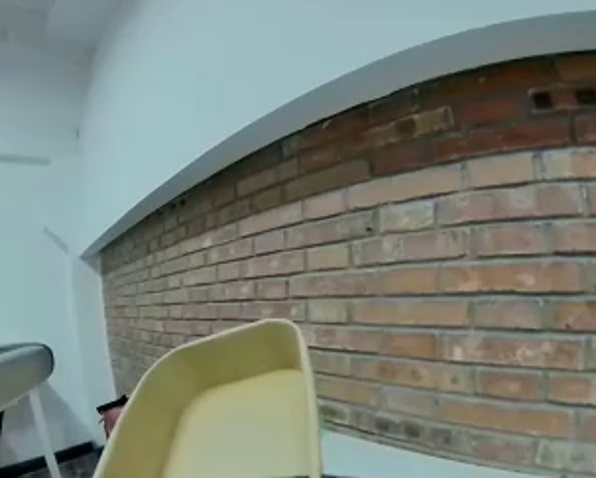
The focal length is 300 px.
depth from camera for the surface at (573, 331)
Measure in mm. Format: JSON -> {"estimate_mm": 327}
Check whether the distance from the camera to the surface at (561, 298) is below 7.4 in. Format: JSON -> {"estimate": false}
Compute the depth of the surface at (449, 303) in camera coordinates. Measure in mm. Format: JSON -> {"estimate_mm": 460}
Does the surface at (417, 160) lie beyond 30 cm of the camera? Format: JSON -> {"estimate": true}
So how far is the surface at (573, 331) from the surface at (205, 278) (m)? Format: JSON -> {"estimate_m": 0.950}
